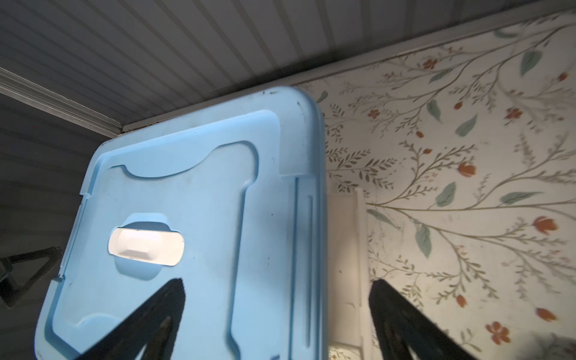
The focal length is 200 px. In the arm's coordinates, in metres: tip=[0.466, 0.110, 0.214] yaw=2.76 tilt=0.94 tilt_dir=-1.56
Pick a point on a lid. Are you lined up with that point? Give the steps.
Lid: at (213, 180)
Where the gripper would land, going straight down: (293, 285)
Error right in the picture ≈ -0.065 m
Error up in the picture ≈ 0.068 m
Picture right, in the arm's axes = (cos(yaw), sin(yaw)) = (cos(2.76), sin(2.76)) = (-0.928, 0.372)
Picture up, in the arm's axes = (-sin(yaw), cos(yaw)) = (-0.372, -0.928)
Move = error right × picture right + error up × picture up = -0.065 × (-0.928, 0.372) + 0.068 × (-0.372, -0.928) = (0.035, -0.087) m
Target = tip + move = (0.466, 0.110) + (0.035, -0.087) = (0.501, 0.023) m
Distance to move = √(0.035² + (-0.087)²) = 0.094 m
Lined up (within 0.02 m)? 0.094 ≥ 0.02, so no
